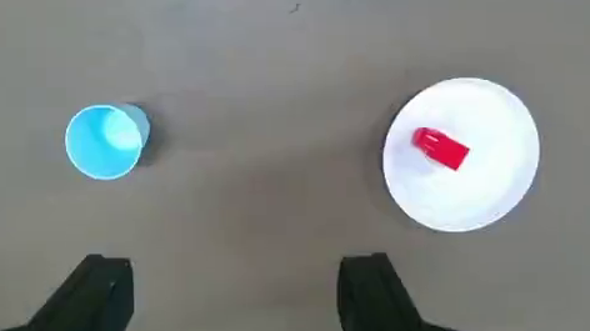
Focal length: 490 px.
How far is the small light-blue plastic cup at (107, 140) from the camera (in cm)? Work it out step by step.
True span: about 8.5 cm
Endpoints: (107, 105), (107, 179)
Span in pixels = 179 - 105 = 74 px
Depth = focal length * true span / span in pixels = 490 * 8.5 / 74 = 56.3 cm
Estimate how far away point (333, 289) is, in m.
0.603
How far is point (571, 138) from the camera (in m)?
0.579
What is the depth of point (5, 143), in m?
0.564
